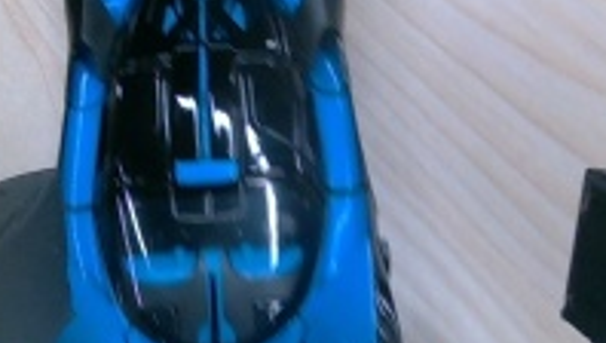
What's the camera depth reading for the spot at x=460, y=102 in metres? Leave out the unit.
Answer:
0.172
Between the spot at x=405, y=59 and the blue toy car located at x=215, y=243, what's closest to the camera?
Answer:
blue toy car located at x=215, y=243
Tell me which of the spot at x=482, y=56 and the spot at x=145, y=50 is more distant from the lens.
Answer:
spot at x=482, y=56
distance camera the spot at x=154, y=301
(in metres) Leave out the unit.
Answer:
0.116
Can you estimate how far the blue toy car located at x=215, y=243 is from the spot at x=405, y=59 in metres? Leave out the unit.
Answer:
0.084
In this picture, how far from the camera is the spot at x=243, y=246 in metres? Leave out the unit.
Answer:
0.119
